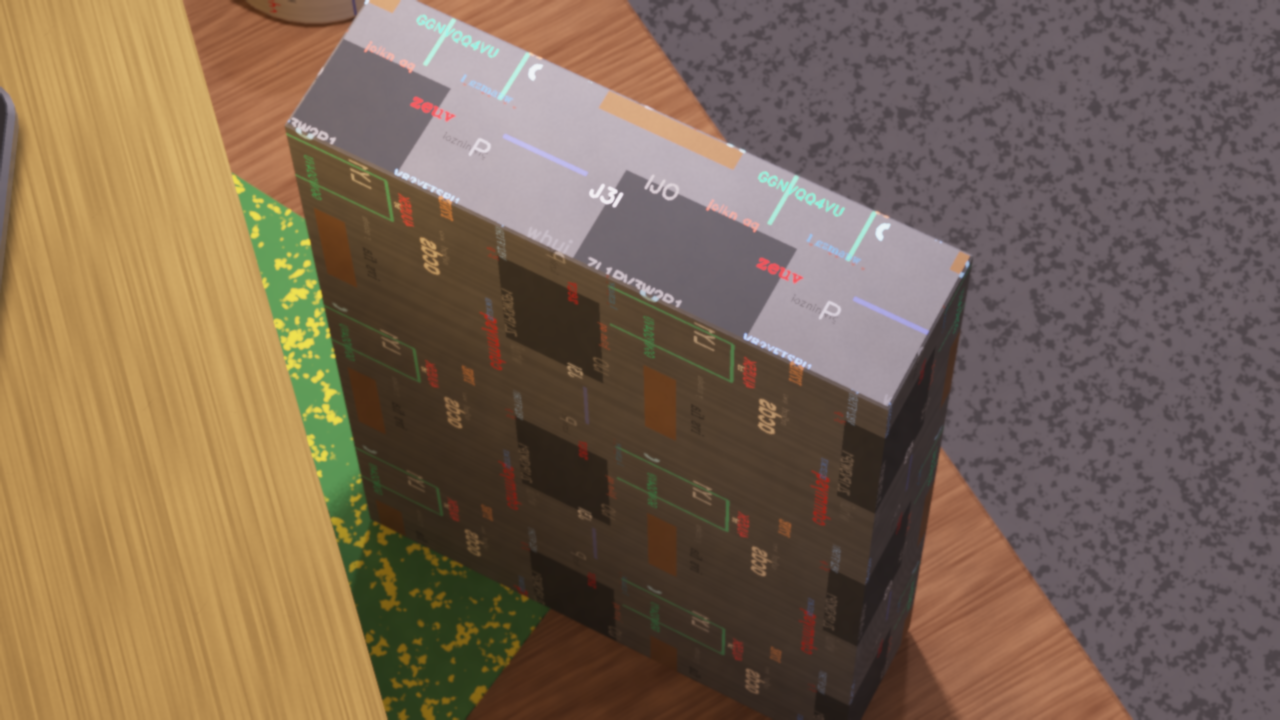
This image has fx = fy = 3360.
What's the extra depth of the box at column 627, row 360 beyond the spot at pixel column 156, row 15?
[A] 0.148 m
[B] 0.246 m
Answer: [A] 0.148 m
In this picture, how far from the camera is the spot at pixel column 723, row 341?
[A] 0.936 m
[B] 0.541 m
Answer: [A] 0.936 m
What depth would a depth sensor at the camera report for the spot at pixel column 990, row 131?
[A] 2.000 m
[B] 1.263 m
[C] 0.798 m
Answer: [A] 2.000 m
